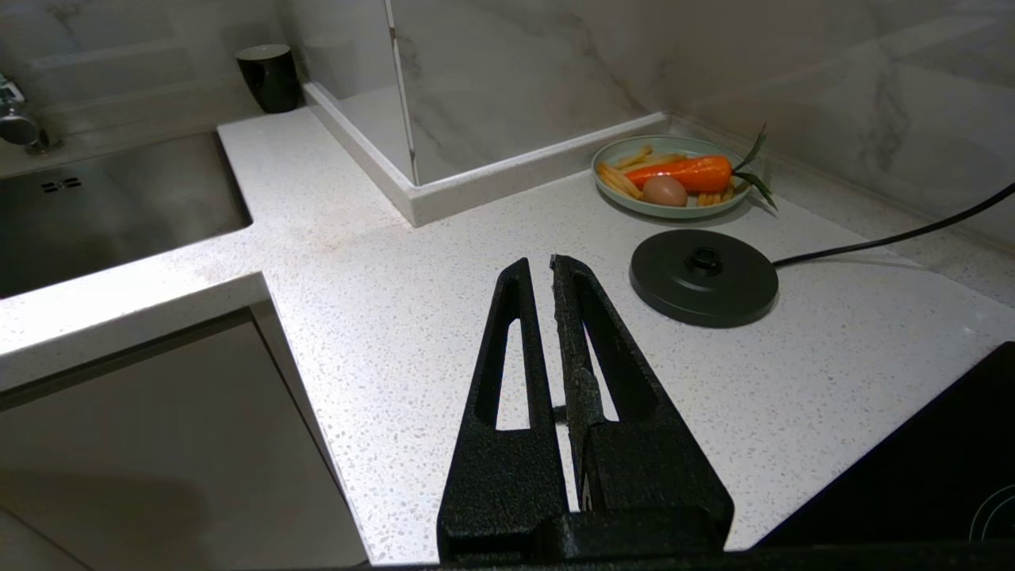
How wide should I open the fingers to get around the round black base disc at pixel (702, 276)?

13.2 cm

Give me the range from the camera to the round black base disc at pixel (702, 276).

47.2 cm

